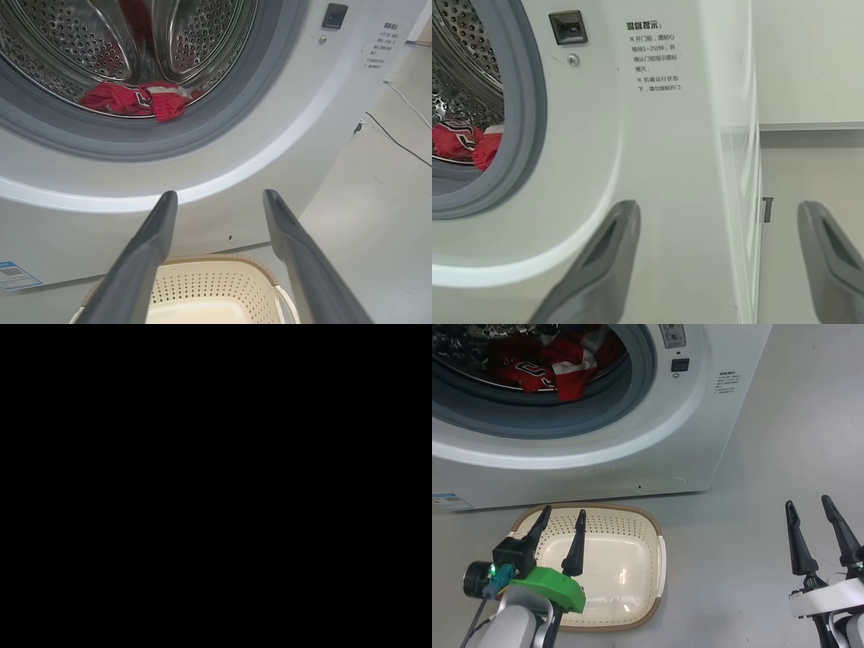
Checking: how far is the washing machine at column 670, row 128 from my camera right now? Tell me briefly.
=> Maybe 28.6cm.
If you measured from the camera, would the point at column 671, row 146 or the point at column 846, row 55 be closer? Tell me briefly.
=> Closer: the point at column 671, row 146
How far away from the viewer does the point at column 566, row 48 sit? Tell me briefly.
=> Roughly 29.4cm from the viewpoint.
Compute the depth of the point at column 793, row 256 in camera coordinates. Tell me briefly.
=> I'd say 66.6cm.
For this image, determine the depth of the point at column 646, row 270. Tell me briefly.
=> Somewhere near 36.8cm.
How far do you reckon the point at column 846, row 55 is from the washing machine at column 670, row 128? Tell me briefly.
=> Looks like 65.5cm.
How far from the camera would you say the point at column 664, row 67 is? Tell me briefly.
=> The depth is 26.5cm.
